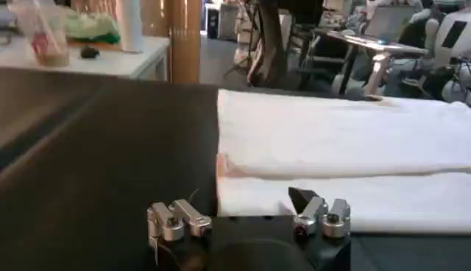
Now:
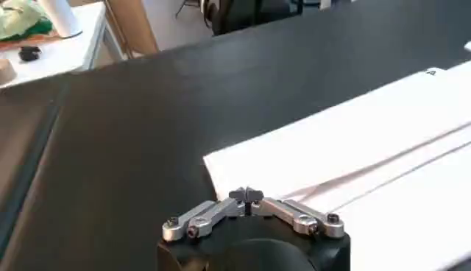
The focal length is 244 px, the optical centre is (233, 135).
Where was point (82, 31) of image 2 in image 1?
[141, 52]
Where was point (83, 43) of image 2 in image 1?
[138, 60]
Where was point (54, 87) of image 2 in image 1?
[96, 82]
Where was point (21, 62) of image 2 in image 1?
[79, 57]
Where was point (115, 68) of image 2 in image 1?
[156, 84]
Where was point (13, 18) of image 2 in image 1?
[91, 24]
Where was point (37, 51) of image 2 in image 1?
[97, 53]
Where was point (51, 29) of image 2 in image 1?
[117, 42]
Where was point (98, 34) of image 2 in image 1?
[154, 60]
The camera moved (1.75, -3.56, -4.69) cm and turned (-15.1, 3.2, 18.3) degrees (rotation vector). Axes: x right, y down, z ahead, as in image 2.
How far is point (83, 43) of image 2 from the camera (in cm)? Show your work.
In image 1: (138, 60)
Lens distortion: small
Corrected for the turn = (138, 60) rotated by (15.1, -3.2, -18.3) degrees = (78, 22)
Parallax in y = 22 - 43 = -21 px
Pixels from centre = 22 - 135 = -113 px
Depth = (focal length * move down - pixels from centre * move ahead) / parallax = (244 * (-3.56) - (-113) * (-4.69)) / (-21) = (-868.64 - 529.97) / (-21) = -1398.61 / (-21) = 66.6 cm
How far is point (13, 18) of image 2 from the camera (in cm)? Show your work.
In image 1: (91, 24)
Lens distortion: small
Corrected for the turn = (91, 24) rotated by (15.1, -3.2, -18.3) degrees = (4, -5)
Parallax in y = -5 - 18 = -23 px
Pixels from centre = -5 - 135 = -140 px
Depth = (focal length * move down - pixels from centre * move ahead) / parallax = (244 * (-3.56) - (-140) * (-4.69)) / (-23) = (-868.64 - 656.6) / (-23) = -1525.24 / (-23) = 66.3 cm
